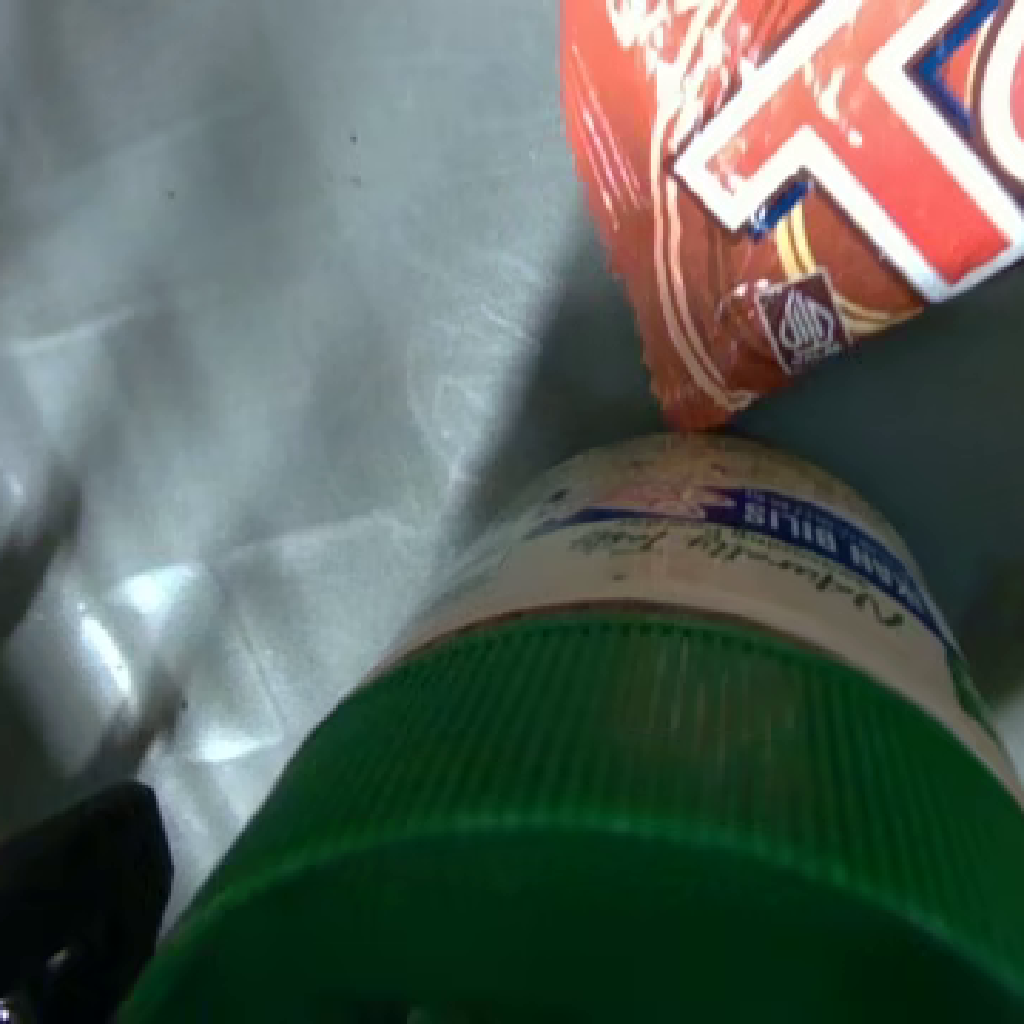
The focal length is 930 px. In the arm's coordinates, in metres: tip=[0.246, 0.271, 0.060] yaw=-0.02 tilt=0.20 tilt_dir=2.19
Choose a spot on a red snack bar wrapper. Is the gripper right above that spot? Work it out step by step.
Red snack bar wrapper: pixel (846, 152)
Going straight down, the gripper lands at: (626, 657)
Error right in the picture ≈ 0.023 m
Error up in the picture ≈ 0.068 m
Picture right, in the arm's axes = (cos(yaw), sin(yaw)) = (cos(-0.02), sin(-0.02)) = (1.000, -0.020)
Picture up, in the arm's axes = (-sin(yaw), cos(yaw)) = (0.020, 1.000)
Move = error right × picture right + error up × picture up = 0.023 × (1.000, -0.020) + 0.068 × (0.020, 1.000) = (0.024, 0.068) m
New position = tip + move = (0.246, 0.271) + (0.024, 0.068) = (0.270, 0.339) m
Distance to move = √(0.024² + 0.068²) = 0.072 m
Lined up (within 0.02 m)? 0.072 ≥ 0.02, so no
